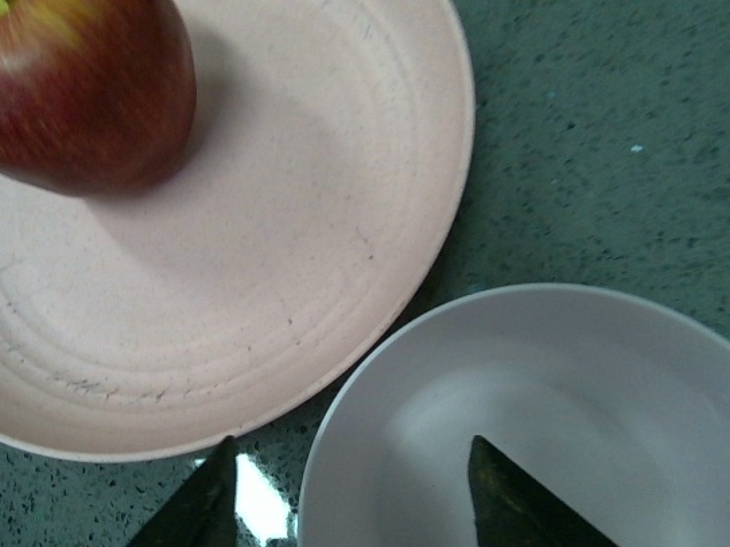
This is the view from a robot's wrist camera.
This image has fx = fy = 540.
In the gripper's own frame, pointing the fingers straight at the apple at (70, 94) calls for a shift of 7 centimetres to the left and 5 centimetres up.
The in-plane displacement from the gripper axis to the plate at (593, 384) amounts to 8 centimetres to the right and 2 centimetres down.
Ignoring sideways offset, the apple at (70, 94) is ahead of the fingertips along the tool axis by 8 centimetres.
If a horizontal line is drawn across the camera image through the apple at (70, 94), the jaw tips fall below it.
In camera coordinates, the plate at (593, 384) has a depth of 15 centimetres.
